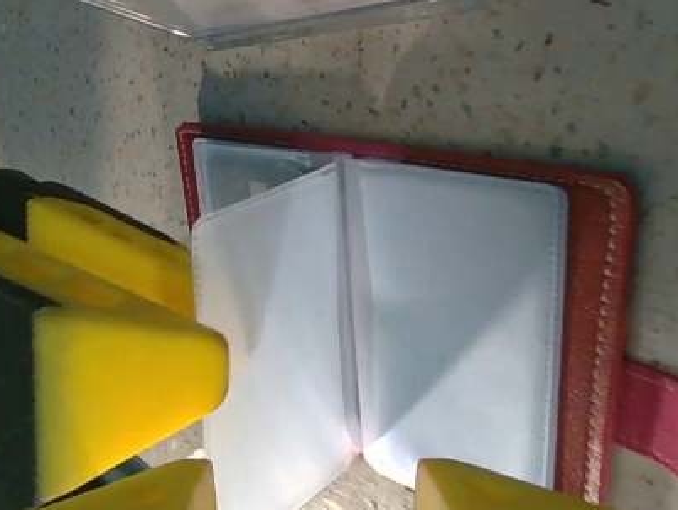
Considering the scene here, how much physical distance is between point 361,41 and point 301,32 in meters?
0.023

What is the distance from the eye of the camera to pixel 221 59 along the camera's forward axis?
0.701 ft

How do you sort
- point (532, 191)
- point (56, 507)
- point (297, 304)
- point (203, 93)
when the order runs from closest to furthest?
point (56, 507) → point (532, 191) → point (297, 304) → point (203, 93)

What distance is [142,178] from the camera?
0.896ft

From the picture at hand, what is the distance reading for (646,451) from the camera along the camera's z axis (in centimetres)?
14.5

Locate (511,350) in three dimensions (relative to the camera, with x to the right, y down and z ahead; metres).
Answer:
(0.040, 0.022, 0.155)

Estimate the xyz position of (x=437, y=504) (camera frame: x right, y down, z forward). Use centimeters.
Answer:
(1.2, 2.9, 7.9)

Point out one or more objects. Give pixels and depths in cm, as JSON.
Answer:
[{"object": "holder", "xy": [594, 341], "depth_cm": 14.2}]

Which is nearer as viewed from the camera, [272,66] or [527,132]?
[527,132]

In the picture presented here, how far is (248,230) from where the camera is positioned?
0.146 meters

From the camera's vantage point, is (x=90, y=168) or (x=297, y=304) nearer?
(x=297, y=304)

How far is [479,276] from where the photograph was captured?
156 mm

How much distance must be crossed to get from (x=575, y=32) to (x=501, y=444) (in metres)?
0.097

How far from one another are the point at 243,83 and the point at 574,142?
110 millimetres

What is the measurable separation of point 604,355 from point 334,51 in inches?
4.02

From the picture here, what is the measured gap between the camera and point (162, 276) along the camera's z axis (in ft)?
0.511

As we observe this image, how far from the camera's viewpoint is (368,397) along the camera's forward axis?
19.5 cm

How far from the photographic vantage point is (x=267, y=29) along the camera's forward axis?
193 millimetres
